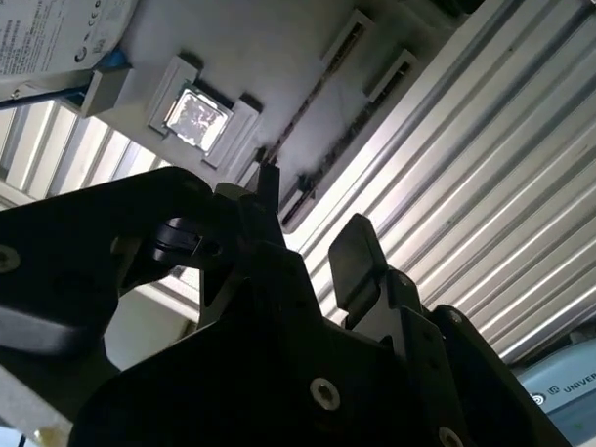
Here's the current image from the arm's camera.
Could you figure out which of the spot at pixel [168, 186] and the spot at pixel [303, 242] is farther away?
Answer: The spot at pixel [303, 242] is further.
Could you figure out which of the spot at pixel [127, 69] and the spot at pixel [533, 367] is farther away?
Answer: The spot at pixel [533, 367] is further.
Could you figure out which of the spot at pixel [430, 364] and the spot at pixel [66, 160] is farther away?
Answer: The spot at pixel [66, 160] is further.
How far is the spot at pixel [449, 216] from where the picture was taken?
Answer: The depth is 0.302 m.
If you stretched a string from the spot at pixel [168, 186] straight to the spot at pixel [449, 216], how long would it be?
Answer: Around 0.254 m, point to point.
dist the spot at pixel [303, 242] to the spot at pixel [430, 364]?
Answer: 0.238 m or so.
